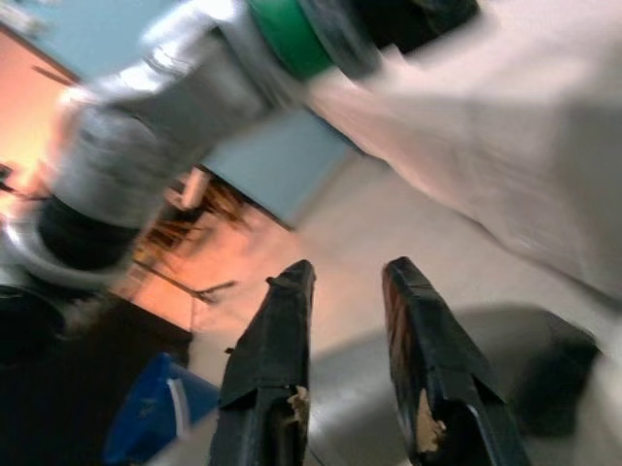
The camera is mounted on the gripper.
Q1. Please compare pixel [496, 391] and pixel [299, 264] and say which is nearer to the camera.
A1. pixel [496, 391]

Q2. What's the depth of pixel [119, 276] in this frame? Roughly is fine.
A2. 25cm

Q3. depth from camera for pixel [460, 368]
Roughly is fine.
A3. 7cm

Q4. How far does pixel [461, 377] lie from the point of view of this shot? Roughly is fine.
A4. 7cm

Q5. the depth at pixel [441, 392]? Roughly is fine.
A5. 6cm

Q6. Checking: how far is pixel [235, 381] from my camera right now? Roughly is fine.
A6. 7cm

